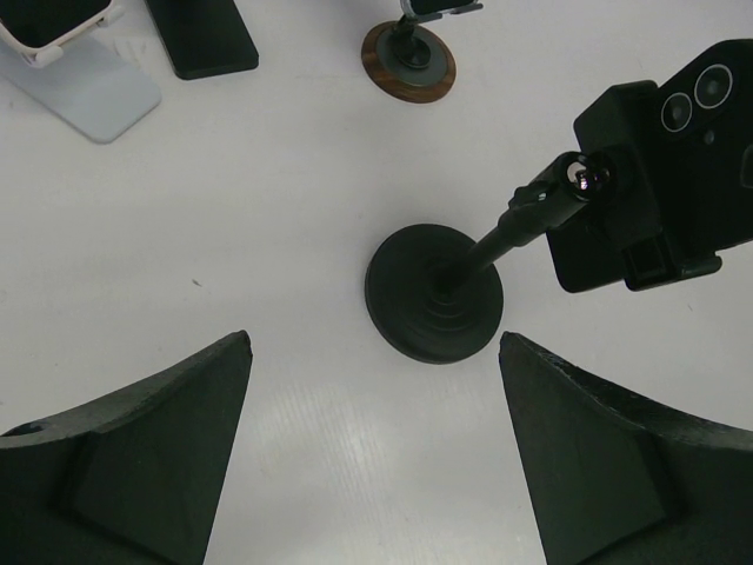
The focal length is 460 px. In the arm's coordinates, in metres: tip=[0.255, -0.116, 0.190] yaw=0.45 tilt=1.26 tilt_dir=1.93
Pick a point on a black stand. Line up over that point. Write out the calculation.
Black stand: at (435, 300)
Spot straight below the gripper: (305, 407)
Gap right in the picture ≈ 0.090 m
Gap up in the picture ≈ 0.079 m
Picture right, in the arm's axes = (cos(yaw), sin(yaw)) = (cos(0.45), sin(0.45)) = (0.900, 0.435)
Picture up, in the arm's axes = (-sin(yaw), cos(yaw)) = (-0.435, 0.900)
Move = gap right × picture right + gap up × picture up = 0.090 × (0.900, 0.435) + 0.079 × (-0.435, 0.900) = (0.047, 0.110) m
Goal = tip + move = (0.255, -0.116) + (0.047, 0.110) = (0.302, -0.006) m
Distance to move = √(0.047² + 0.110²) = 0.120 m
Already lined up (within 0.02 m)? 0.120 ≥ 0.02, so no
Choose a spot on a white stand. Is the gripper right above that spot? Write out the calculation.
White stand: at (92, 88)
Spot straight below the gripper: (305, 407)
Gap right in the picture ≈ -0.173 m
Gap up in the picture ≈ 0.224 m
Picture right, in the arm's axes = (cos(yaw), sin(yaw)) = (cos(0.45), sin(0.45)) = (0.900, 0.435)
Picture up, in the arm's axes = (-sin(yaw), cos(yaw)) = (-0.435, 0.900)
Move = gap right × picture right + gap up × picture up = -0.173 × (0.900, 0.435) + 0.224 × (-0.435, 0.900) = (-0.253, 0.126) m
Goal = tip + move = (0.255, -0.116) + (-0.253, 0.126) = (0.002, 0.010) m
Distance to move = √((-0.253)² + 0.126²) = 0.283 m
Lined up (within 0.02 m)? 0.283 ≥ 0.02, so no
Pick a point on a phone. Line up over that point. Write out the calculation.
Phone: at (207, 41)
Spot straight below the gripper: (305, 407)
Gap right in the picture ≈ -0.099 m
Gap up in the picture ≈ 0.289 m
Picture right, in the arm's axes = (cos(yaw), sin(yaw)) = (cos(0.45), sin(0.45)) = (0.900, 0.435)
Picture up, in the arm's axes = (-sin(yaw), cos(yaw)) = (-0.435, 0.900)
Move = gap right × picture right + gap up × picture up = -0.099 × (0.900, 0.435) + 0.289 × (-0.435, 0.900) = (-0.215, 0.217) m
Goal = tip + move = (0.255, -0.116) + (-0.215, 0.217) = (0.040, 0.101) m
Distance to move = √((-0.215)² + 0.217²) = 0.305 m
Already lined up (within 0.02 m)? 0.305 ≥ 0.02, so no
